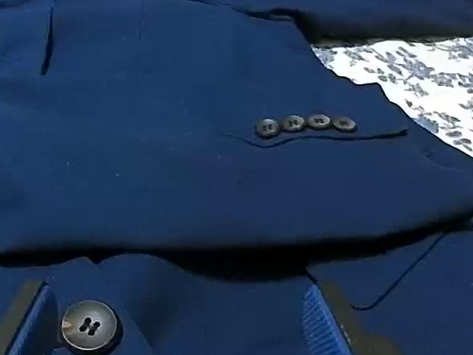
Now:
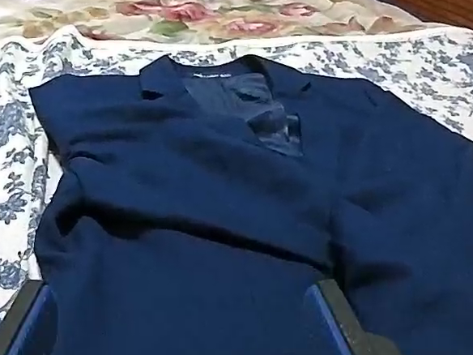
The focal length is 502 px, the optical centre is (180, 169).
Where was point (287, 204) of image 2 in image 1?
out of view
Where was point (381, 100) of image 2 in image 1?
out of view
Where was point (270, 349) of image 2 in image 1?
out of view
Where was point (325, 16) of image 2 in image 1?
out of view
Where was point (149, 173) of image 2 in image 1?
out of view
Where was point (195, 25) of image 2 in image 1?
out of view
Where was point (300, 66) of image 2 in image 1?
out of view
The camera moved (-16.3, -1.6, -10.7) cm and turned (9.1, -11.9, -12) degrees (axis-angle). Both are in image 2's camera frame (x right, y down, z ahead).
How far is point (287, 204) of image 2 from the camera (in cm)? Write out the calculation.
In image 1: out of view, so can't triangulate
Depth: about 36.6 cm
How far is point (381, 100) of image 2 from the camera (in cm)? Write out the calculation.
In image 1: out of view, so can't triangulate
Depth: about 56.4 cm
